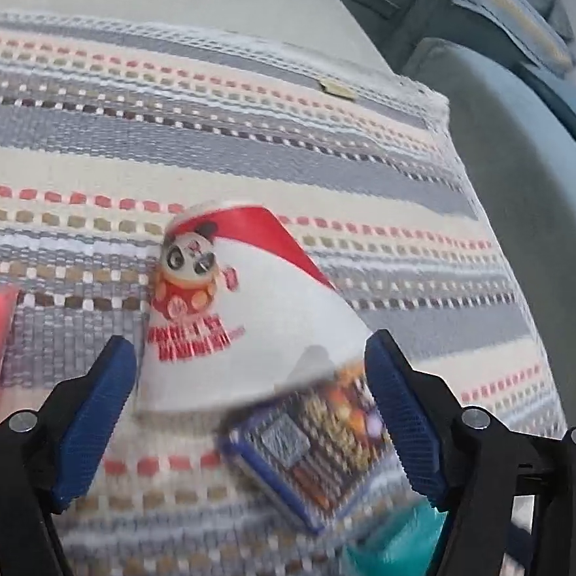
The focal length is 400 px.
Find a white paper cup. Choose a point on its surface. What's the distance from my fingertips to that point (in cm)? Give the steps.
Where the fingertips would meet: at (252, 343), depth ≈ 13.1 cm
White paper cup: at (246, 322), depth ≈ 14.2 cm
Forward = object depth - fingertip depth = 14.2 - 13.1 = 1.1 cm
Right of the fingertips ≈ -0.2 cm
Down from the fingertips ≈ -0.5 cm
Distance = √(forward² + right² + down²) = √(1.1² + (-0.2)² + (-0.5)²) = 1.2 cm
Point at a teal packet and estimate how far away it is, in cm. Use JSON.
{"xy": [396, 551], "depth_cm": 12.2}
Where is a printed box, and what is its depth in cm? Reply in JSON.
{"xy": [311, 453], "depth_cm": 14.5}
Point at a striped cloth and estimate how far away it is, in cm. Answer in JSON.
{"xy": [56, 119], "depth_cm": 20.8}
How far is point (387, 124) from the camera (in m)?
0.372
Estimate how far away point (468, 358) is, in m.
0.239
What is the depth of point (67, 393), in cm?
8.1
